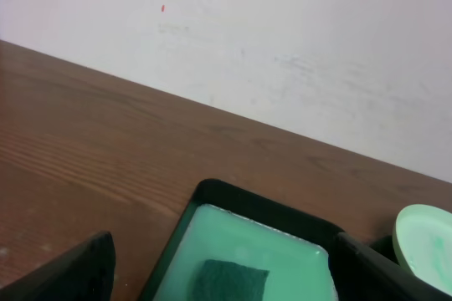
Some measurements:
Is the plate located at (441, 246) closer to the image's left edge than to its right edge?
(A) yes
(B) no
(B)

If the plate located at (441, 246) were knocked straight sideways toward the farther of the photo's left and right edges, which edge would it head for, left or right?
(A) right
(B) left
(B)

